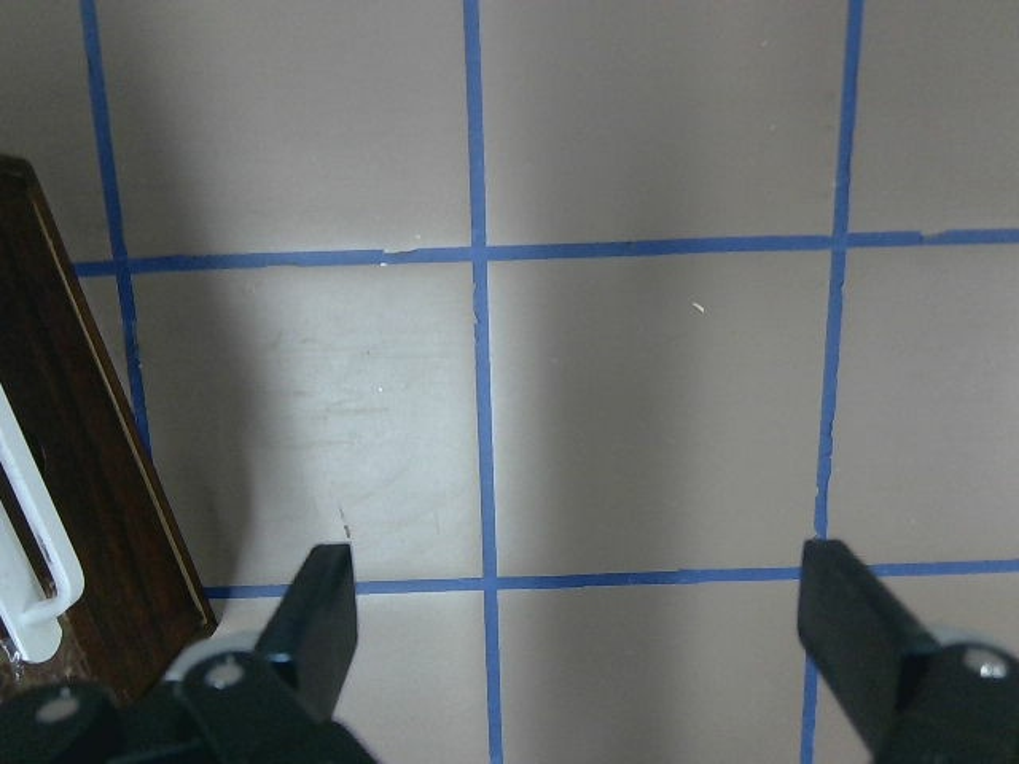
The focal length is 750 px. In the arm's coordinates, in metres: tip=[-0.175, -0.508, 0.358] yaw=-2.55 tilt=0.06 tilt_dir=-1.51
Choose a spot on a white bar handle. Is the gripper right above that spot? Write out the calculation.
White bar handle: at (29, 613)
Going straight down, the gripper lands at: (536, 357)
Error right in the image ≈ -0.245 m
Error up in the image ≈ -0.096 m
Image right, in the arm's axes = (cos(yaw), sin(yaw)) = (cos(-2.55), sin(-2.55)) = (-0.830, -0.558)
Image up, in the arm's axes = (-sin(yaw), cos(yaw)) = (0.558, -0.830)
Move = error right * image right + error up * image up = -0.245 * (-0.830, -0.558) + (-0.096) * (0.558, -0.830) = (0.150, 0.216) m
Goal = tip + move = (-0.175, -0.508) + (0.150, 0.216) = (-0.025, -0.292) m
Length of the move = sqrt(0.150^2 + 0.216^2) = 0.263 m
Lined up (within 0.02 m)? 0.263 >= 0.02, so no
